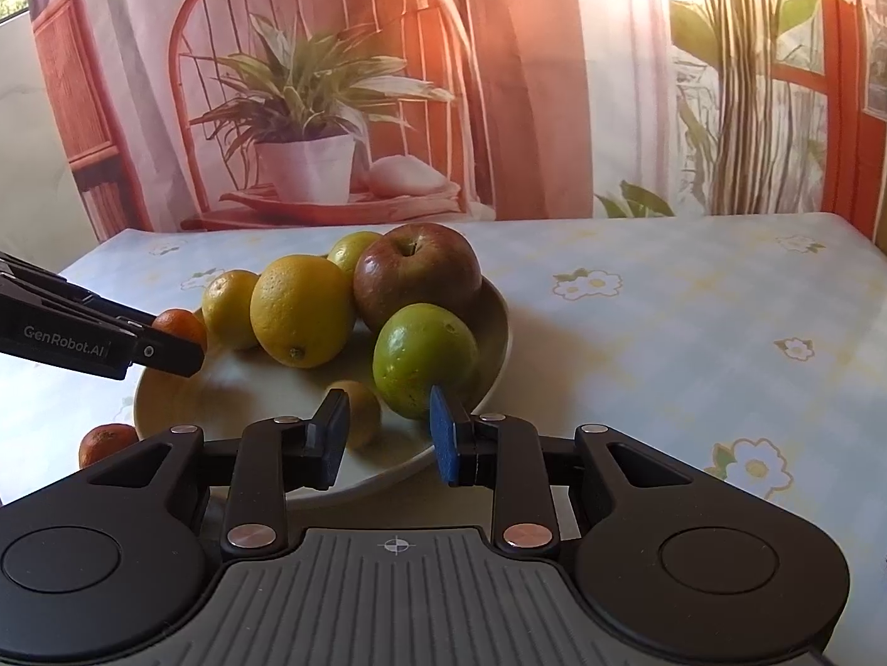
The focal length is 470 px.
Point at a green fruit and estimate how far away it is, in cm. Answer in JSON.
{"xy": [425, 359], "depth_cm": 17.8}
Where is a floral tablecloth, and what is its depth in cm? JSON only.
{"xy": [695, 340], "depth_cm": 20.9}
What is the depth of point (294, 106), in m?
0.509
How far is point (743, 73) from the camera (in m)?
0.328
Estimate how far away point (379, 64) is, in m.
0.451
